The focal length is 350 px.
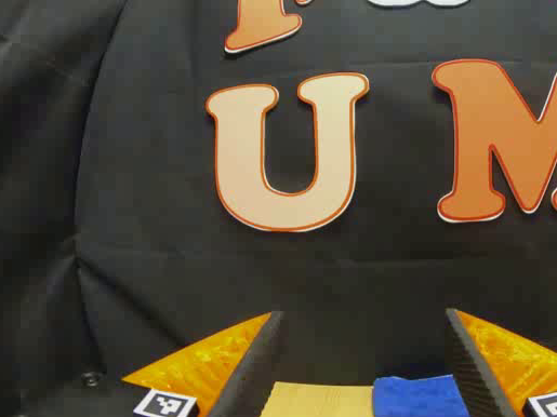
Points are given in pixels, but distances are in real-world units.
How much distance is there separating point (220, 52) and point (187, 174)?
1.010 ft

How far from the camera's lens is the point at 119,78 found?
0.733 m

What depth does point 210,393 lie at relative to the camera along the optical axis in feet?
0.275

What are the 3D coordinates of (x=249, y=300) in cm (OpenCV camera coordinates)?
(-6.6, 21.4, 68.7)

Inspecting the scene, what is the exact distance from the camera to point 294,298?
0.661 meters

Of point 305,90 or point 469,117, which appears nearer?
point 469,117

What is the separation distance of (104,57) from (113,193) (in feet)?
1.300

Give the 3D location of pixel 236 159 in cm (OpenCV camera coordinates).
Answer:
(-8.5, -10.8, 67.6)

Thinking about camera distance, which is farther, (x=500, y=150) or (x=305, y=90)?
(x=305, y=90)

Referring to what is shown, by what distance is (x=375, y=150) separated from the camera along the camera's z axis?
0.587 metres

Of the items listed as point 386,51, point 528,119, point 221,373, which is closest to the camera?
point 221,373

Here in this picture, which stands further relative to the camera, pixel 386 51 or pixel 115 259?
pixel 115 259

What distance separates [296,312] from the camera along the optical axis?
2.172 feet

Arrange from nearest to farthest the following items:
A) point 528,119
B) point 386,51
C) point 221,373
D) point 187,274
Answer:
point 221,373 < point 528,119 < point 386,51 < point 187,274

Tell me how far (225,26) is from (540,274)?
0.865m

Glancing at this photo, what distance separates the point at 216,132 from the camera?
2.261 ft

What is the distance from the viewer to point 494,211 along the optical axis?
0.500m

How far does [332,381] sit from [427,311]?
0.912ft

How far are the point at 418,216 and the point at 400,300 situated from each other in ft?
0.615

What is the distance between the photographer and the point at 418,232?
57.3 centimetres

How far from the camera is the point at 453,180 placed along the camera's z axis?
535 millimetres

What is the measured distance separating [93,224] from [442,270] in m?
0.746

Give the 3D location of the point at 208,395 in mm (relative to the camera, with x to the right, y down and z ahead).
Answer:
(-23, 59, 83)
